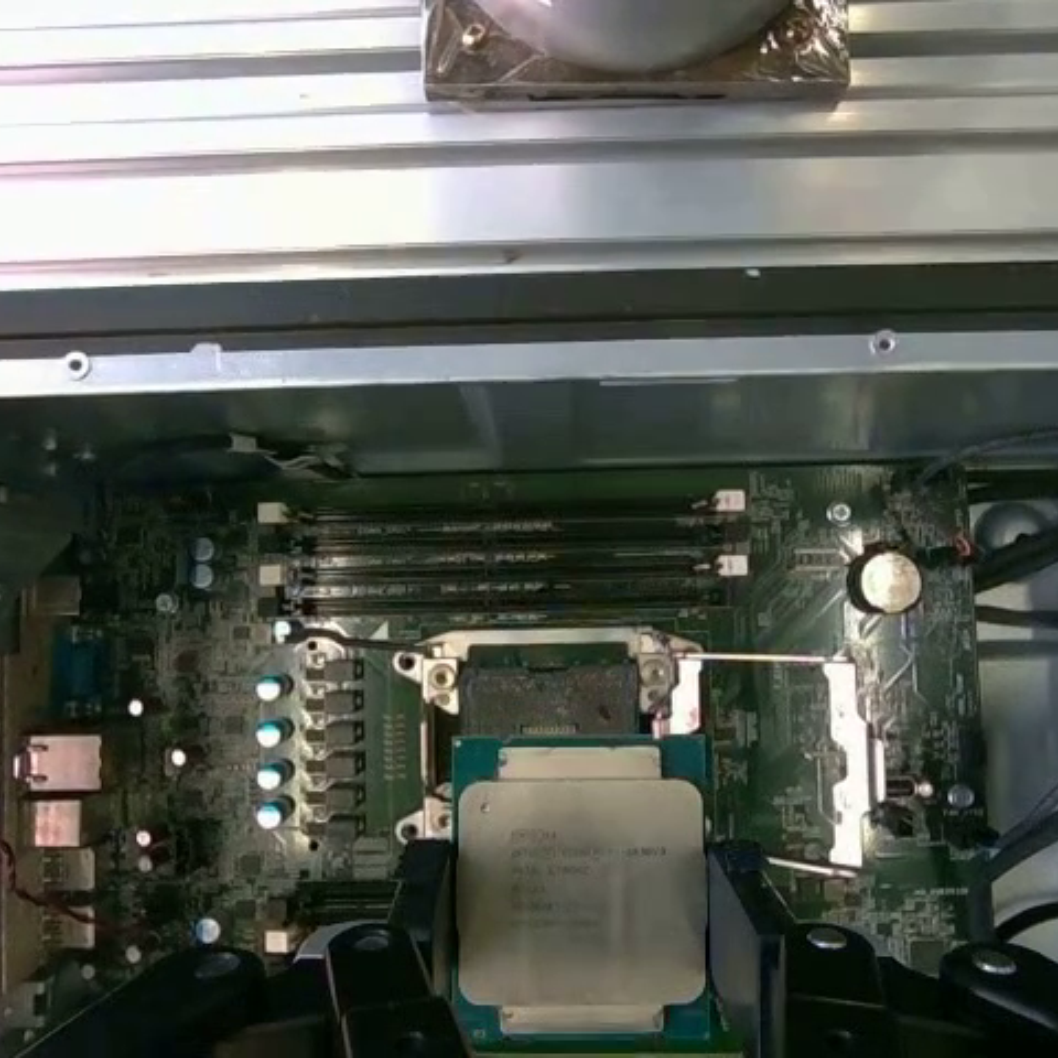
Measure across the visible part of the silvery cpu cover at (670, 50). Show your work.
Real size ≈ 15.4 cm
Opposite edges: (424, 50), (847, 50)
Apparent size = 847 - 424 = 423 px
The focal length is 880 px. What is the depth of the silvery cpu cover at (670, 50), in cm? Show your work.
Depth = focal length · real size / apparent size = 880 · 15.4 / 423 = 32.0 cm
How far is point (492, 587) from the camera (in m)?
0.29
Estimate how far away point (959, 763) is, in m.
0.29
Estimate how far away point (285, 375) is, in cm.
14.9
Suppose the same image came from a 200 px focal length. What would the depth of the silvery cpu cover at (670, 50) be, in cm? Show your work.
Depth = focal length · real size / apparent size = 200 · 15.4 / 423 = 7.3 cm
